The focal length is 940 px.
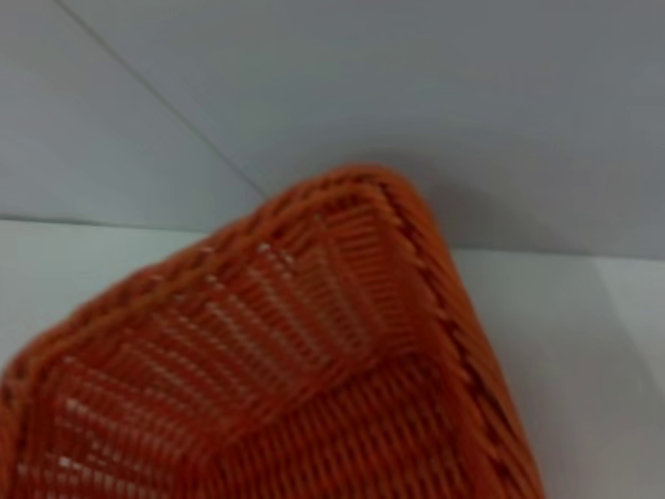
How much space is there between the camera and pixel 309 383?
455 mm

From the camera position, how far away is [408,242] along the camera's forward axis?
13.99 inches

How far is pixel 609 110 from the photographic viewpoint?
307 mm

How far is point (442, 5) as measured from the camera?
284mm

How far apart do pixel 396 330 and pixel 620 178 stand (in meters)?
0.134

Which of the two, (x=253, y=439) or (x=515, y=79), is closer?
(x=515, y=79)

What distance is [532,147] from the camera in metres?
0.341

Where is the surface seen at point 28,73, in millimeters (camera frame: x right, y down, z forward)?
(-134, -78, 418)

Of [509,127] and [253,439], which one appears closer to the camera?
[509,127]

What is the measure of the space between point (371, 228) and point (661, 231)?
4.52 inches

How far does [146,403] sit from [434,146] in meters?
0.185

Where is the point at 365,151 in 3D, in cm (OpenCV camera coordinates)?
(1.3, -4.0, 38.2)

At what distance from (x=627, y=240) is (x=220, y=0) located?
19.2 cm

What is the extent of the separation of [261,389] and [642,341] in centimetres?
17.8

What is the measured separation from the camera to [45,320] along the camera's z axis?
0.572 meters

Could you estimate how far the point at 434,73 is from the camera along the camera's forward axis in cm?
31.8

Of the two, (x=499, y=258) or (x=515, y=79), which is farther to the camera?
(x=499, y=258)

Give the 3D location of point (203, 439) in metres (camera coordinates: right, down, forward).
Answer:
(-0.063, 0.094, 0.466)

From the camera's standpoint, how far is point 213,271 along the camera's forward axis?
38.9cm

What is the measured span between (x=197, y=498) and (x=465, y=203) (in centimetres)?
19.6

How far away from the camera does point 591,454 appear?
1.244 feet
